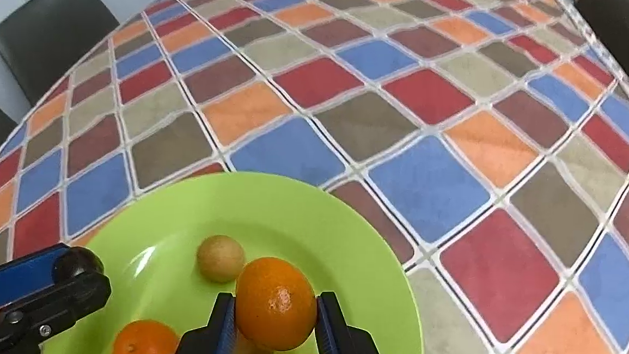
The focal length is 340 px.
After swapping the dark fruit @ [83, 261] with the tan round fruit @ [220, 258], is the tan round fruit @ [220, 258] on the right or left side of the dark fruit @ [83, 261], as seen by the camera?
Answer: Left
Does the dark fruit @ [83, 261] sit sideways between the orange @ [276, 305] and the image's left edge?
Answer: Yes
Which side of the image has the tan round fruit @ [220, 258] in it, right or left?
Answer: Left
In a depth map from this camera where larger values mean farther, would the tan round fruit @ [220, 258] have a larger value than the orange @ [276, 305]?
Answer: Yes
